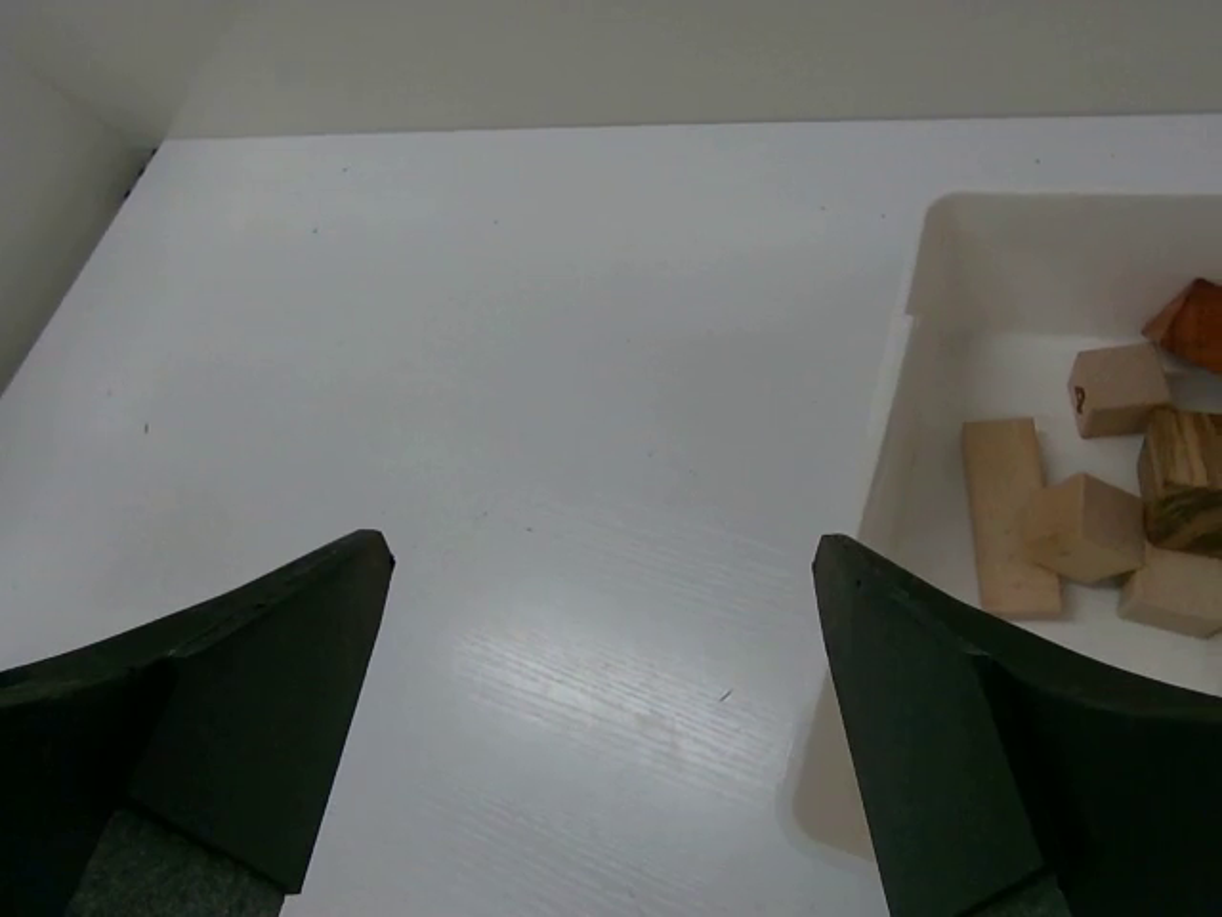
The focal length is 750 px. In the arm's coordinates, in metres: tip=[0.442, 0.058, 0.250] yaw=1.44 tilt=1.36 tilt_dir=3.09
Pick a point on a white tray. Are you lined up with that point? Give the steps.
White tray: pixel (896, 392)
Going straight down, the gripper lands at: (796, 711)
Offset right in the image ≈ 0.065 m
Offset up in the image ≈ 0.104 m
Image right, in the arm's axes = (cos(yaw), sin(yaw)) = (cos(1.44), sin(1.44)) = (0.130, 0.991)
Image up, in the arm's axes = (-sin(yaw), cos(yaw)) = (-0.991, 0.130)
Move = offset right × image right + offset up × image up = 0.065 × (0.130, 0.991) + 0.104 × (-0.991, 0.130) = (-0.095, 0.078) m
Goal = tip + move = (0.442, 0.058) + (-0.095, 0.078) = (0.347, 0.136) m
Length of the move = √((-0.095)² + 0.078²) = 0.123 m
Lined up (within 0.02 m)? 0.123 ≥ 0.02, so no
